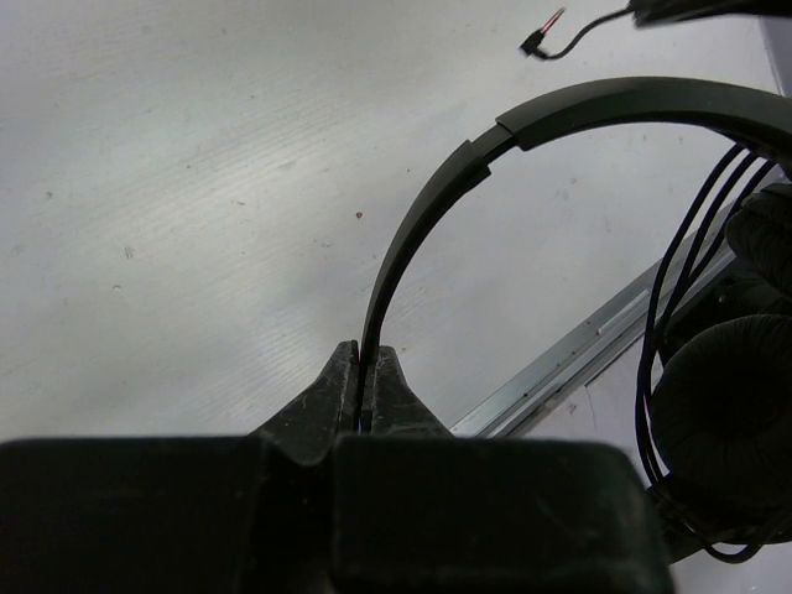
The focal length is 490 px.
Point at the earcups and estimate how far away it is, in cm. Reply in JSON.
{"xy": [730, 408], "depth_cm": 15.4}
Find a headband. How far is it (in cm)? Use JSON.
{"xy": [422, 235], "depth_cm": 11.2}
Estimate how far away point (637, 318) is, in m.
0.429
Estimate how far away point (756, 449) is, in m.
0.147
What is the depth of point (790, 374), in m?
0.146
